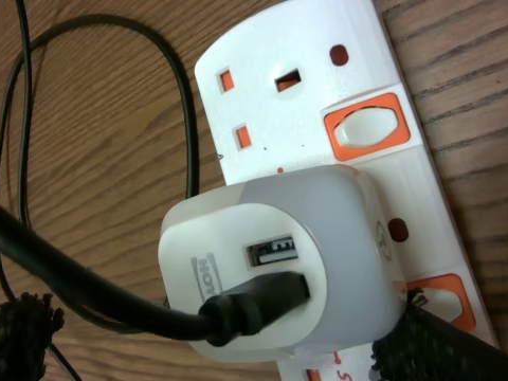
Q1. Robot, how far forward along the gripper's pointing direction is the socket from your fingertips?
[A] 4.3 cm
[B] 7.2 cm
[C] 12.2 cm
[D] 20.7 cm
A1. [A] 4.3 cm

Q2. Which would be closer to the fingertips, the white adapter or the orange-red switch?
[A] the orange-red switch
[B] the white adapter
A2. [B] the white adapter

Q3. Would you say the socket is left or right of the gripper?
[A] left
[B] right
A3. [B] right

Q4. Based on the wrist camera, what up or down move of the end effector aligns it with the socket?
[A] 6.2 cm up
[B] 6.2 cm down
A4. [A] 6.2 cm up

